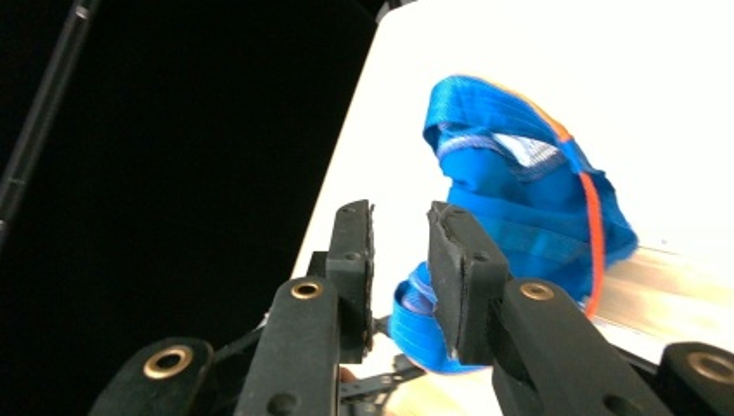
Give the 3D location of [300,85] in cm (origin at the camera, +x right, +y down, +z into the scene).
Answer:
(-22.2, -40.9, 126.6)

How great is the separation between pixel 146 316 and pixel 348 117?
916mm

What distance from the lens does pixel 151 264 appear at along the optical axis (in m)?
1.09

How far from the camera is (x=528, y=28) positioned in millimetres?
411

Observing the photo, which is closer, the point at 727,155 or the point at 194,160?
the point at 727,155

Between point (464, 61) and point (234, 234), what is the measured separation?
96.6 cm

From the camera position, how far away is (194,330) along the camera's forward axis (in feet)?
3.98

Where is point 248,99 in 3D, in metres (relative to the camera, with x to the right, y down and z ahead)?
(-0.367, -0.336, 1.171)

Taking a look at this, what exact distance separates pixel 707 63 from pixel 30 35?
119.7cm

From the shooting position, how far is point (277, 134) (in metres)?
1.25

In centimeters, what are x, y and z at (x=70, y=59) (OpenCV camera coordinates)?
(-70.9, -35.4, 89.4)

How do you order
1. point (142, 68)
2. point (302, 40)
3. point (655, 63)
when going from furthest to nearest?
point (302, 40) → point (142, 68) → point (655, 63)

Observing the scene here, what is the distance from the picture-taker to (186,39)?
104.1 centimetres

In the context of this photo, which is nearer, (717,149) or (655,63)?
(717,149)

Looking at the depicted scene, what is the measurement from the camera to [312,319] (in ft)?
0.21

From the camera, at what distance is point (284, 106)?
4.089ft

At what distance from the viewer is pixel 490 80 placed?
0.43 meters

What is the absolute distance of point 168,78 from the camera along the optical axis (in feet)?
3.39

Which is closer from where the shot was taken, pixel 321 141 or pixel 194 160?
pixel 194 160

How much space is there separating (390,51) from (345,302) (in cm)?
59.6

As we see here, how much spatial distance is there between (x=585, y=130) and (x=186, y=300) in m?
1.19

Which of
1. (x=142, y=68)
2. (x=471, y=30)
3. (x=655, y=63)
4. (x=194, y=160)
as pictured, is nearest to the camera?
(x=655, y=63)

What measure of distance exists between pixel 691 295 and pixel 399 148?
353 mm
